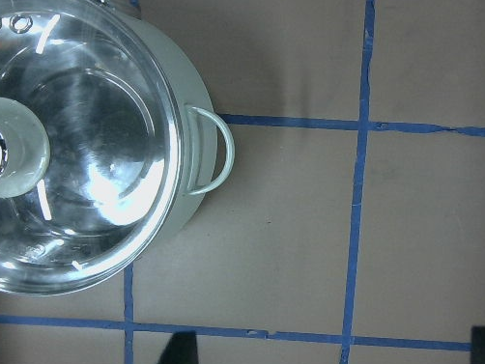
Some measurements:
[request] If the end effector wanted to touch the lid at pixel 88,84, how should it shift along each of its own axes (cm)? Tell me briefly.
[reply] Looks like 21.2 centimetres to the left, 12.1 centimetres up and 27.8 centimetres forward.
